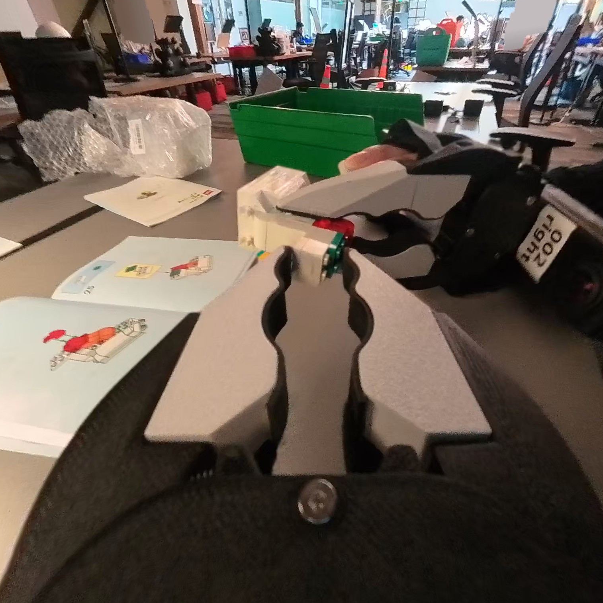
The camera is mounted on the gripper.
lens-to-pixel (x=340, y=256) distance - 14.2 cm.
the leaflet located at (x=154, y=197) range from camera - 49.5 cm.
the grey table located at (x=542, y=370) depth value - 22.2 cm.
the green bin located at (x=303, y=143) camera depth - 50.3 cm.
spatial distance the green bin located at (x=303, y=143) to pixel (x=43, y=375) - 44.7 cm.
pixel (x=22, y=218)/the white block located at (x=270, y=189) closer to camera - The white block located at (x=270, y=189).
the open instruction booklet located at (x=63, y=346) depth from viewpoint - 23.7 cm.
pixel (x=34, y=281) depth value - 34.6 cm.
